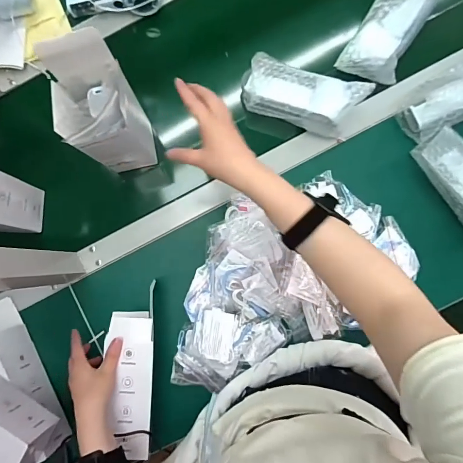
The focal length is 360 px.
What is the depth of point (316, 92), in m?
0.51
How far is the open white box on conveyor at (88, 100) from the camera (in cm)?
47.1
